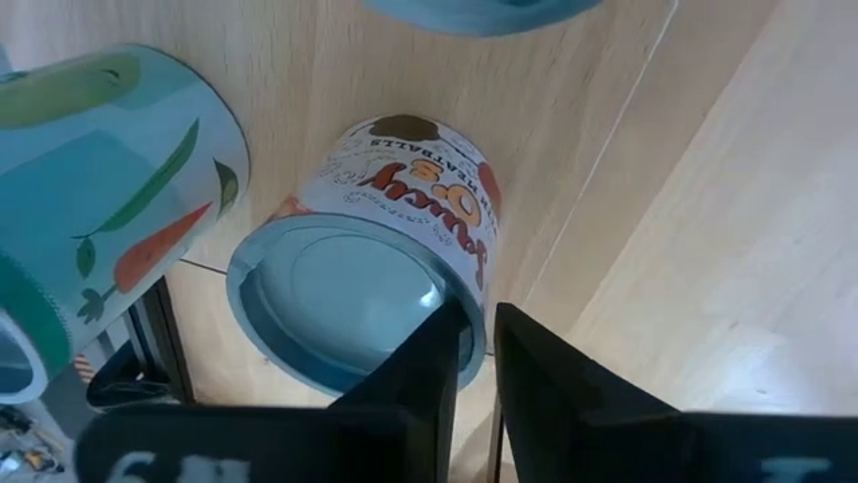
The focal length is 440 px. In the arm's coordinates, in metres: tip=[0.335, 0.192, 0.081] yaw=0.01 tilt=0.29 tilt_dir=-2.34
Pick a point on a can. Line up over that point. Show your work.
Can: at (329, 247)
Where the gripper would land: (473, 321)
Offset right in the image ≈ -0.039 m
Offset up in the image ≈ 0.013 m
Image right, in the arm's axes = (cos(yaw), sin(yaw)) = (cos(0.01), sin(0.01)) = (1.000, 0.010)
Image up, in the arm's axes = (-sin(yaw), cos(yaw)) = (-0.010, 1.000)
Move = offset right × image right + offset up × image up = -0.039 × (1.000, 0.010) + 0.013 × (-0.010, 1.000) = (-0.039, 0.013) m
Target = tip + move = (0.335, 0.192) + (-0.039, 0.013) = (0.296, 0.205) m
Distance to move = √((-0.039)² + 0.013²) = 0.041 m
Lined up already (within 0.02 m)? 0.041 ≥ 0.02, so no
